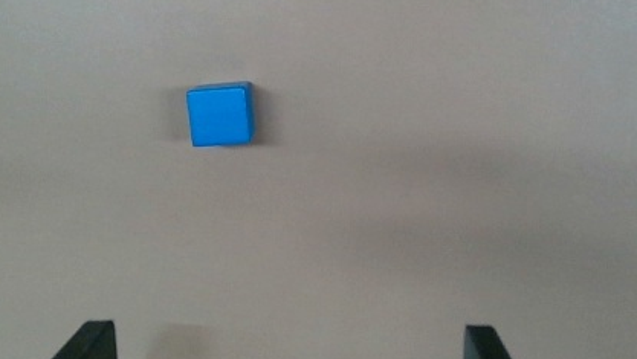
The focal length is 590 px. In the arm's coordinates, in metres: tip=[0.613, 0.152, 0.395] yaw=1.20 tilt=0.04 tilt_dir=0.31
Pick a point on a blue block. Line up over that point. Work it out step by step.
Blue block: pixel (220, 107)
Going straight down, the gripper lands at: (310, 127)
Error right in the image ≈ -0.074 m
Error up in the image ≈ 0.026 m
Image right, in the arm's axes = (cos(yaw), sin(yaw)) = (cos(1.20), sin(1.20)) = (0.362, 0.932)
Image up, in the arm's axes = (-sin(yaw), cos(yaw)) = (-0.932, 0.362)
Move = error right × image right + error up × image up = -0.074 × (0.362, 0.932) + 0.026 × (-0.932, 0.362) = (-0.051, -0.060) m
Goal = tip + move = (0.613, 0.152) + (-0.051, -0.060) = (0.562, 0.092) m
Length of the move = √((-0.051)² + (-0.060)²) = 0.079 m
Lined up before moving (within 0.02 m)? 0.079 ≥ 0.02, so no
